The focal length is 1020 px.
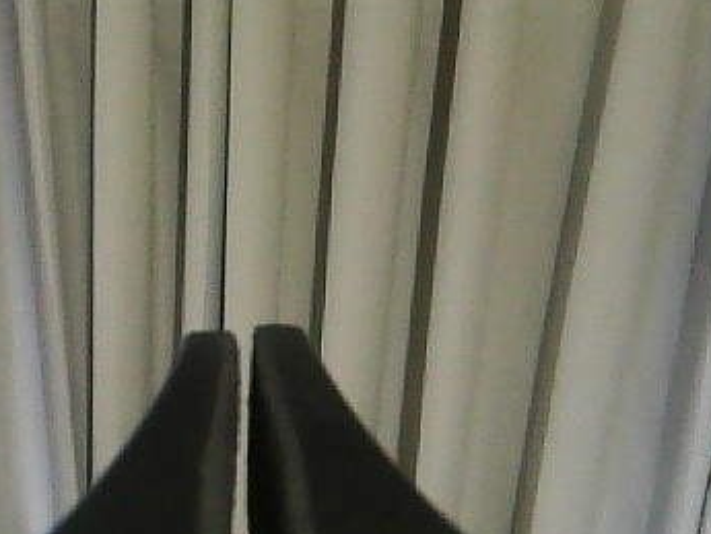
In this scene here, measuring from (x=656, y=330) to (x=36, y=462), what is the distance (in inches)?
27.47

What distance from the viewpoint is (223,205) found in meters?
1.036

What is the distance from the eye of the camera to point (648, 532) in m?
1.252

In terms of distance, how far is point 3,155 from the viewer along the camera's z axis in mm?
985

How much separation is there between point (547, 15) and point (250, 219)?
1.193 ft

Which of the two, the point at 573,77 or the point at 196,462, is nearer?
the point at 196,462

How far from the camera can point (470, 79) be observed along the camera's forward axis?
1017 millimetres

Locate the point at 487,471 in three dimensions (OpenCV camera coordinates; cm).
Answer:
(15.0, 23.4, 123.9)

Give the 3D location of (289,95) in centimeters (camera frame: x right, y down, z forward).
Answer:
(-6.5, -17.2, 100.8)

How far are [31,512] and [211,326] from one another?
29.7cm

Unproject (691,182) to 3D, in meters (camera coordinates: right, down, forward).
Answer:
(0.361, -0.094, 1.143)

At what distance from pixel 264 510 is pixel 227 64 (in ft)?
2.979

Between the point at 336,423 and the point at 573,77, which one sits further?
the point at 573,77

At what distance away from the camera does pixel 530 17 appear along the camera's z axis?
1018 mm

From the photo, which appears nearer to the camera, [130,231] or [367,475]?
[367,475]

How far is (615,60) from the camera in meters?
1.044

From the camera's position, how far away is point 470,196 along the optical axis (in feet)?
3.505

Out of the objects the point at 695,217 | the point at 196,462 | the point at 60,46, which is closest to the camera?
the point at 196,462

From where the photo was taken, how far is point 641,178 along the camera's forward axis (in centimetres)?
110.0

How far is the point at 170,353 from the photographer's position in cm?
114.3

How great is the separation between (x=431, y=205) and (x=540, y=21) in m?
0.224

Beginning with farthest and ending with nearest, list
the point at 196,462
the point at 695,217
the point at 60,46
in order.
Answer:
the point at 695,217 → the point at 60,46 → the point at 196,462

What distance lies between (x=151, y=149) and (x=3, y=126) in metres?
0.151
